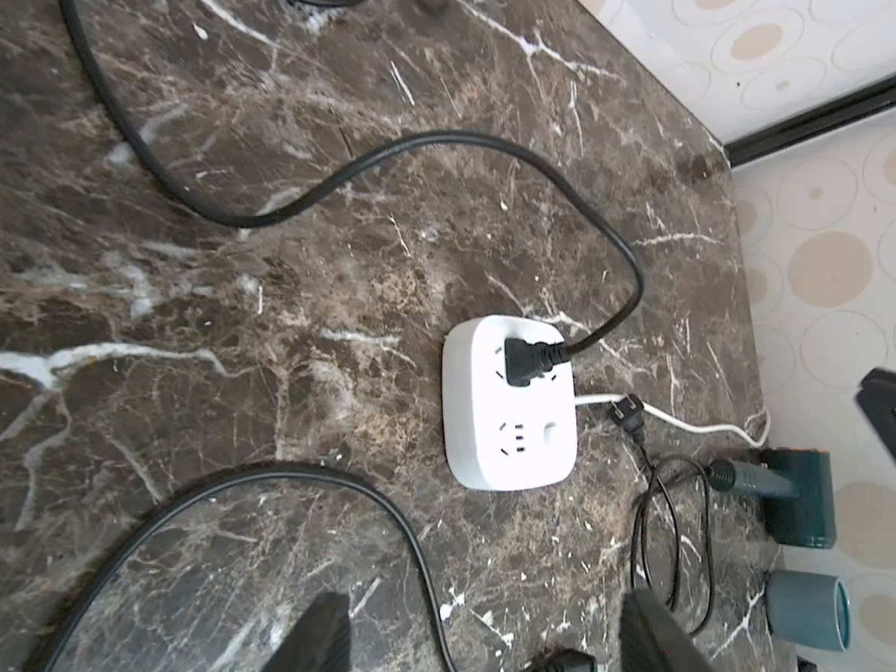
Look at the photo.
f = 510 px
How far are you from the white socket block at column 510, row 431? Measure from the fingertips.
Answer:
204 millimetres
Along the gripper's pointing direction, would the black plug at column 530, row 361 lie beyond a 300 millimetres advance?
Answer:
no
Is the black plug at column 530, row 361 positioned to the left or right of the gripper in this frame?
Answer:
right
